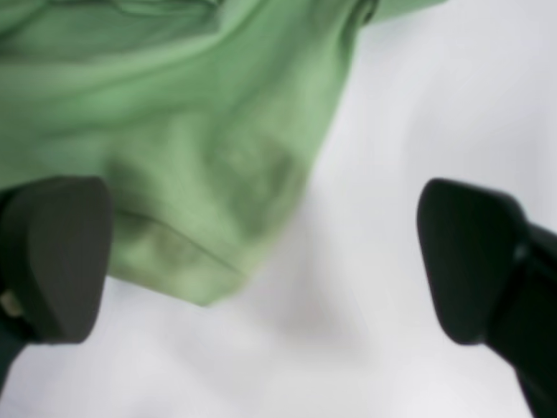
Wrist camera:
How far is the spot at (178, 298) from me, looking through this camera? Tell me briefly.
The camera is separated from the spot at (178, 298) by 184 mm.
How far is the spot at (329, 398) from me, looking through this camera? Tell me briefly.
The camera is separated from the spot at (329, 398) by 177 mm.
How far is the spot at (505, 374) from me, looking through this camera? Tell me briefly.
The camera is separated from the spot at (505, 374) by 180 mm.
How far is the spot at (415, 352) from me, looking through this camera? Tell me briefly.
The camera is separated from the spot at (415, 352) by 180 mm.
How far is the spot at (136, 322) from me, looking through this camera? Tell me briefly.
The camera is separated from the spot at (136, 322) by 182 mm.
